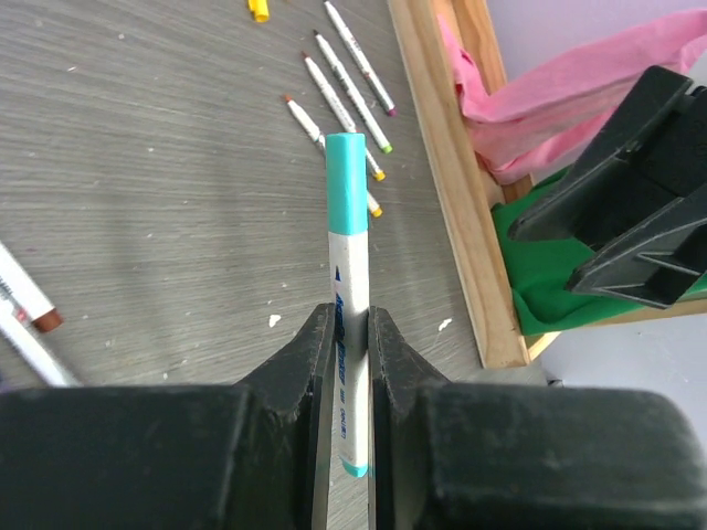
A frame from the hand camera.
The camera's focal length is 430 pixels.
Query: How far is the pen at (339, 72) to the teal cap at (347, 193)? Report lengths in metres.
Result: 0.325 metres
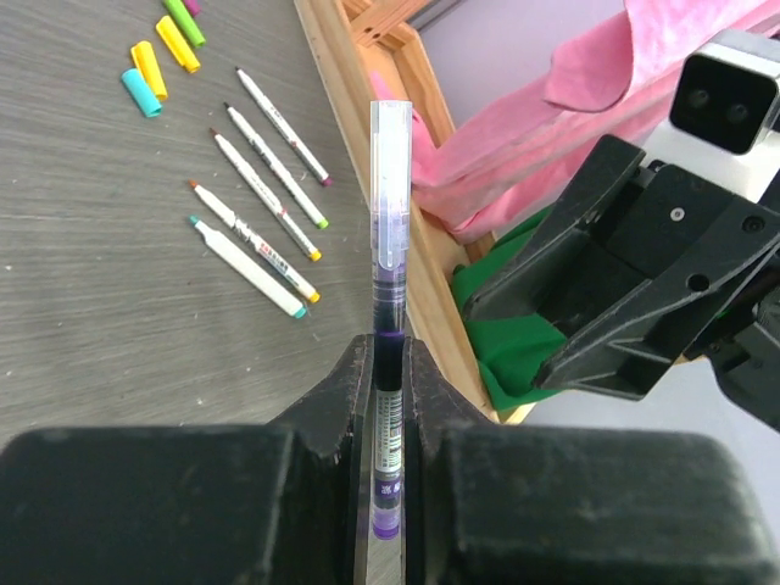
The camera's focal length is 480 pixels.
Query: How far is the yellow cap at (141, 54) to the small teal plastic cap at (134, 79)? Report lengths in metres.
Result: 0.027 metres
